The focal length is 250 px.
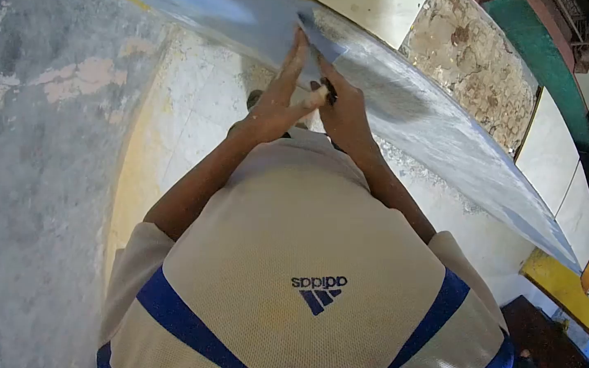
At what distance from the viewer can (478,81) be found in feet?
0.93

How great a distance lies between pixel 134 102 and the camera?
1260mm

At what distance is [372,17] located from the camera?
0.813 feet

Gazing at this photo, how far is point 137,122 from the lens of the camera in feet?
4.62

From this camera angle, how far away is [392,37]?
0.26 meters

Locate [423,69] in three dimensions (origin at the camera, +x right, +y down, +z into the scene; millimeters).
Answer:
(169, -149, 276)

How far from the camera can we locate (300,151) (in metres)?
0.44

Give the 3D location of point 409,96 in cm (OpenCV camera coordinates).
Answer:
(21.2, -16.0, 41.3)

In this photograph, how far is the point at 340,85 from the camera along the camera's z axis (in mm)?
337

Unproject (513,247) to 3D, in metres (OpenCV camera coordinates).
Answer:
(2.202, 0.717, 1.791)

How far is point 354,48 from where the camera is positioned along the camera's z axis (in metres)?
0.33

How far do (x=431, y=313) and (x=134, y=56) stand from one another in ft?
4.79

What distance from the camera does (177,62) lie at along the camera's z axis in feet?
4.35
